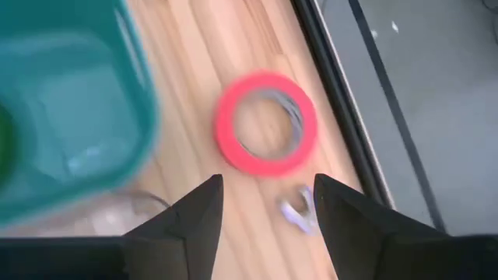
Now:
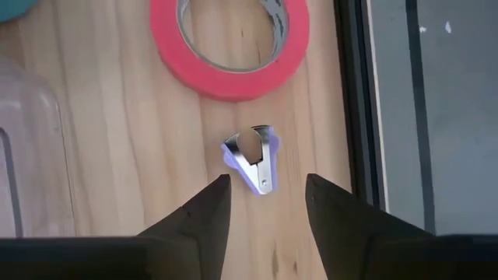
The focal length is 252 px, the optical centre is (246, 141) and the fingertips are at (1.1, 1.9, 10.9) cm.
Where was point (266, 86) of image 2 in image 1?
[299, 162]
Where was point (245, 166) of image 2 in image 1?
[299, 219]
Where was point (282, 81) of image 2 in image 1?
[307, 157]
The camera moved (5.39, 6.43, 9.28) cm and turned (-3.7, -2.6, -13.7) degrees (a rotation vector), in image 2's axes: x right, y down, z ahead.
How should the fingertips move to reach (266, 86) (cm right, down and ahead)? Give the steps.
Same point in image 1: (299, 162)
Lens distortion: small
With the camera's turn undone = (299, 162) rotated by (3.7, 2.6, 13.7) degrees = (306, 159)
Disparity in y = 159 - 86 = 73 px
Pixels from centre = 159 - 141 = 18 px
Depth = (focal length * move down - pixels from centre * move ahead) / disparity = (252 * 6.43 - 18 * 9.28) / 73 = (1620.36 - 167.04) / 73 = 1453.32 / 73 = 19.9 cm
Right of the camera = (x - centre x) * depth / focal length = (266 - 246) * 19.9 / 252 = 1.6 cm
Down from the camera = (y - centre y) * depth / focal length = (86 - 141) * 19.9 / 252 = -4.3 cm
From the fingertips = (right, down, depth) - fingertips = (1.6, -4.3, 19.9) - (1.1, 1.9, 10.9) = (0.5, -6.2, 9.0) cm
Between the fingers? no
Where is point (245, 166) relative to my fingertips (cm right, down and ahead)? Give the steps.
Same point in image 1: (299, 219)
Lens distortion: small
With the camera's turn undone = (299, 219) rotated by (3.7, 2.6, 13.7) degrees = (292, 214)
Disparity in y = 214 - 166 = 48 px
Pixels from centre = 214 - 141 = 73 px
Depth = (focal length * move down - pixels from centre * move ahead) / disparity = (252 * 6.43 - 73 * 9.28) / 48 = (1620.36 - 677.44) / 48 = 942.92 / 48 = 19.6 cm
Right of the camera = (x - centre x) * depth / focal length = (245 - 246) * 19.6 / 252 = -0.1 cm
Down from the camera = (y - centre y) * depth / focal length = (166 - 141) * 19.6 / 252 = 1.9 cm
From the fingertips = (right, down, depth) - fingertips = (-0.1, 1.9, 19.6) - (1.1, 1.9, 10.9) = (-1.2, 0.0, 8.7) cm
Between the fingers? no
